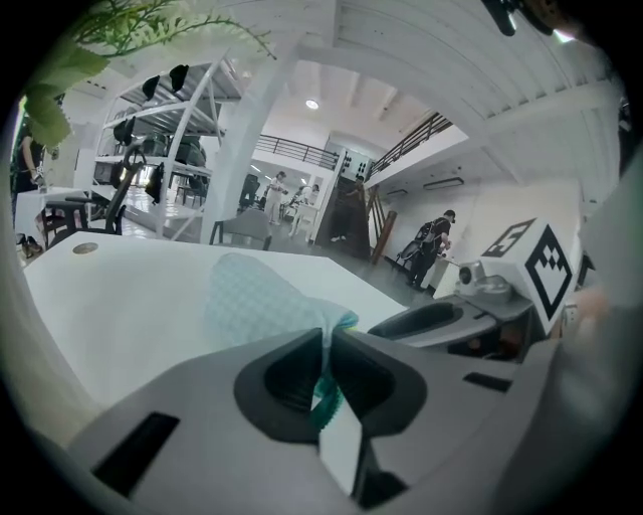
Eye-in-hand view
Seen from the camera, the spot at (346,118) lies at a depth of 517 centimetres.
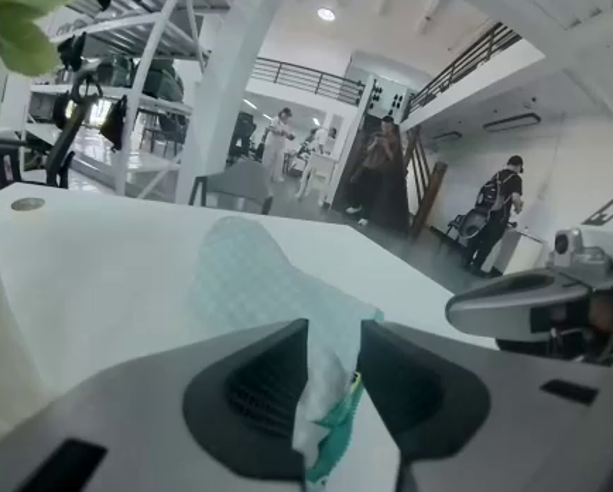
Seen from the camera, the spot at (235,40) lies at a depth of 97 centimetres.
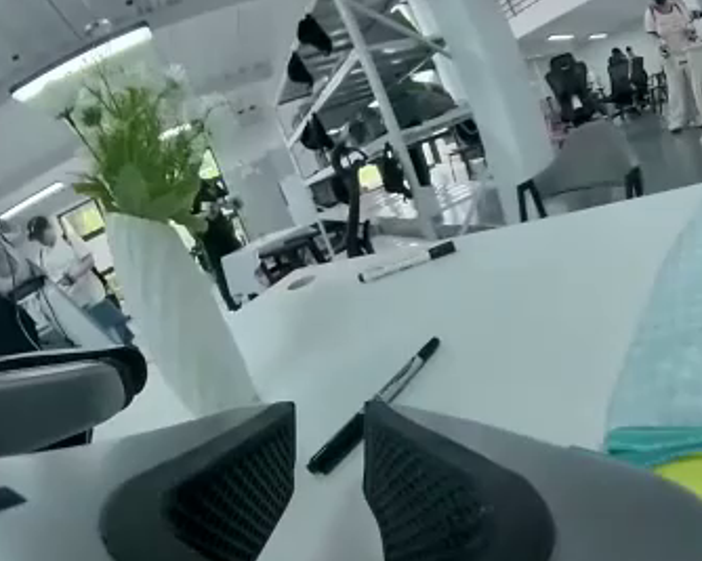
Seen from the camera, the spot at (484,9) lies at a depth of 109 centimetres.
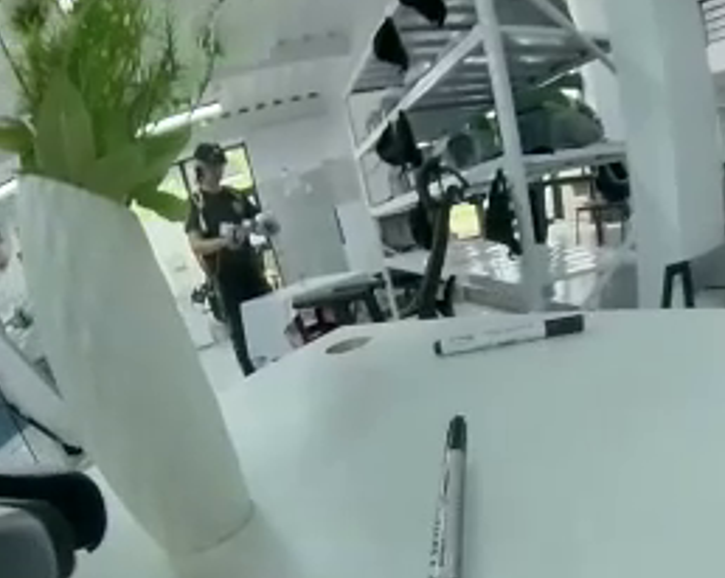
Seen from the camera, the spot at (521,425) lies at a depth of 24 centimetres.
